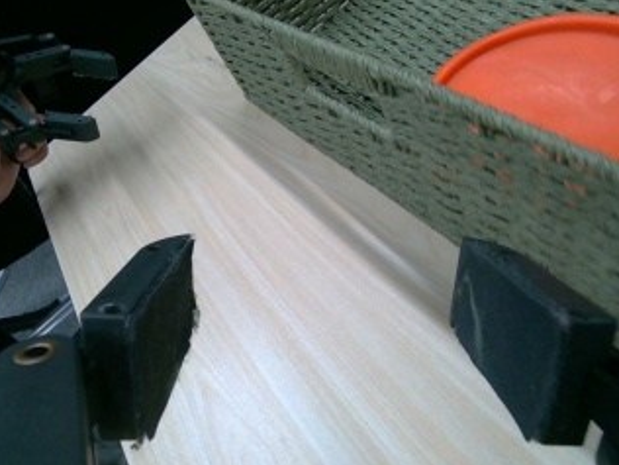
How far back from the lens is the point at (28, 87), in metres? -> 0.389 m.
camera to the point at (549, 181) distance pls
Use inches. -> 6.0 in.
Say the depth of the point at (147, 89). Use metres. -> 0.513 m.
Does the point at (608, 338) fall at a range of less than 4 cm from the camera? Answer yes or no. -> No.
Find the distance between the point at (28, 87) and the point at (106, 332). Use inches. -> 17.0 in.
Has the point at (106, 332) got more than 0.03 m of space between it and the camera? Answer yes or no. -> Yes.
